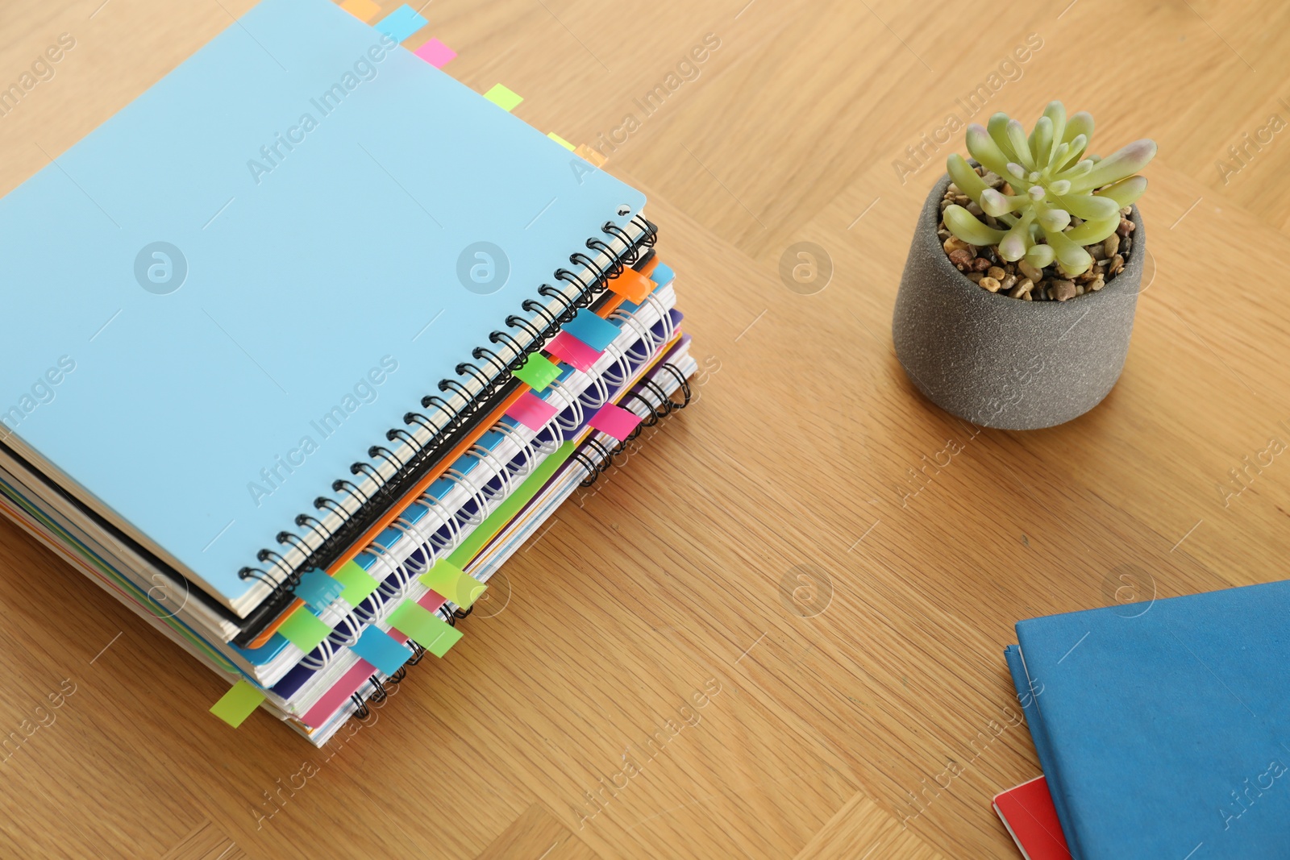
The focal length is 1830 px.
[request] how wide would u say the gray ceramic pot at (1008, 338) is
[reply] About 8.5 cm.
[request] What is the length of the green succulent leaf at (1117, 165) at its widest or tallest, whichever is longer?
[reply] About 3.2 cm.
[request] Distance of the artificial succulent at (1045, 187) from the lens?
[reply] About 63.2 cm.
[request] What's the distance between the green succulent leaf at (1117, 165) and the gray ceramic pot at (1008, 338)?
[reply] About 7.1 cm.
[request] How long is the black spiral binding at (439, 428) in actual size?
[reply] About 20.0 cm.
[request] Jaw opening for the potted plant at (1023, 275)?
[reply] About 8.1 cm.
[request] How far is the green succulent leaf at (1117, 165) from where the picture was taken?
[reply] About 62.6 cm.
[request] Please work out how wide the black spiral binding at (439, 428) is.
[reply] About 1.8 cm.
